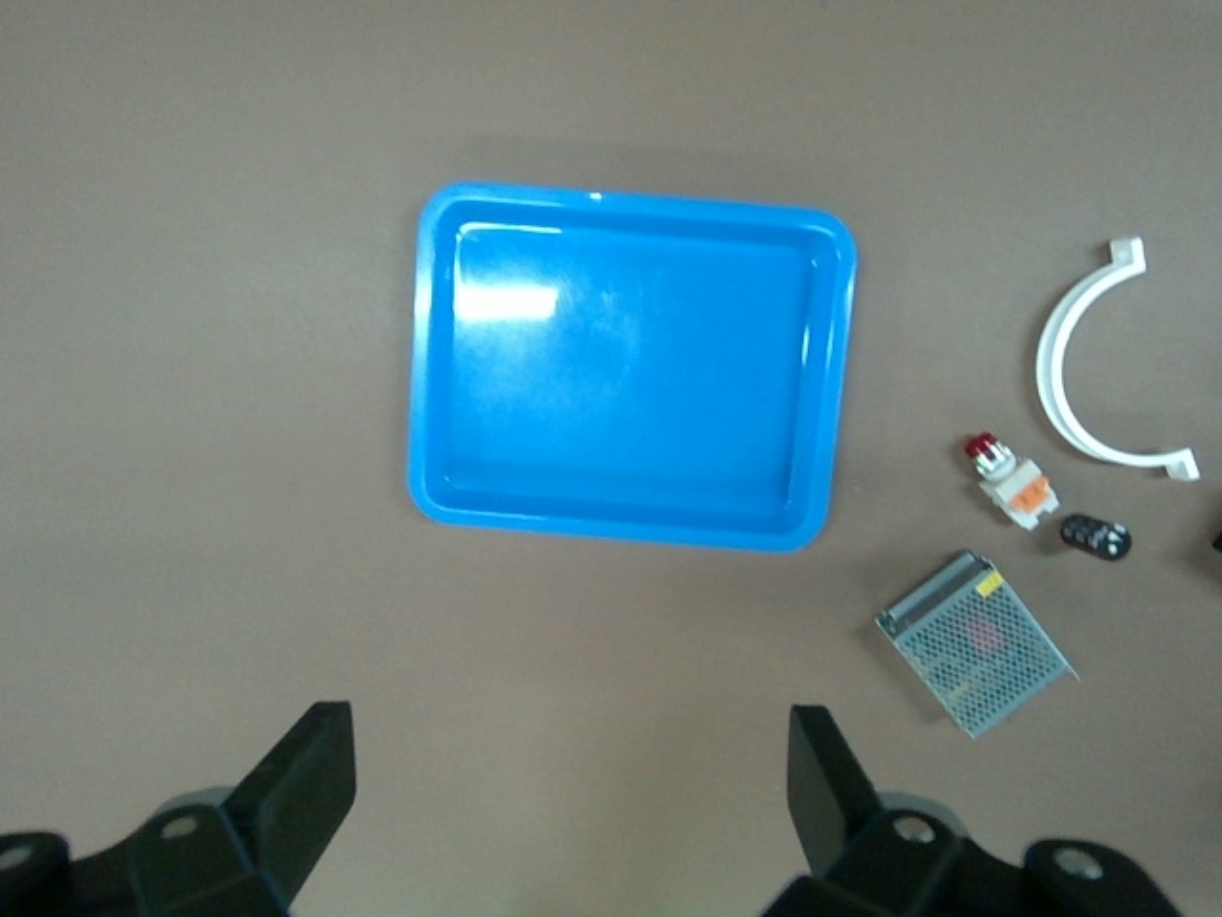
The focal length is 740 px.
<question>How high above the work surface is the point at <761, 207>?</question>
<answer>1.2 inches</answer>
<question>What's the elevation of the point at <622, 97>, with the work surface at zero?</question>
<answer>0.0 inches</answer>
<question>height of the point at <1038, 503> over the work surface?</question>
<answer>1.1 inches</answer>
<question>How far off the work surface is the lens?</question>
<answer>24.0 inches</answer>
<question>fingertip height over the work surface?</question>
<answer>17.9 inches</answer>
